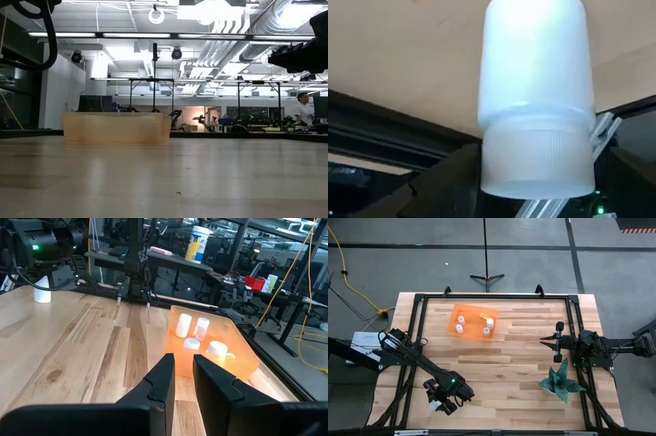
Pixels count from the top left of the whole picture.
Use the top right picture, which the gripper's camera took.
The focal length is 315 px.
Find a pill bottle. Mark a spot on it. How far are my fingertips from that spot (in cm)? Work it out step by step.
Where the fingertips would meet: at (547, 163), depth: about 11.0 cm
Pill bottle: at (536, 90), depth: about 9.7 cm
Forward = object depth - fingertip depth = 9.7 - 11.0 = -1.3 cm
Right of the fingertips: about -0.5 cm
Down from the fingertips: about -2.5 cm
Straight-line distance = sqrt(forward^2 + right^2 + down^2) = sqrt((-1.3)^2 + (-0.5)^2 + (-2.5)^2) = 2.9 cm
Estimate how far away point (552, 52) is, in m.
0.10
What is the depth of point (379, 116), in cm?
21.9
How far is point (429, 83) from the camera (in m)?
0.20
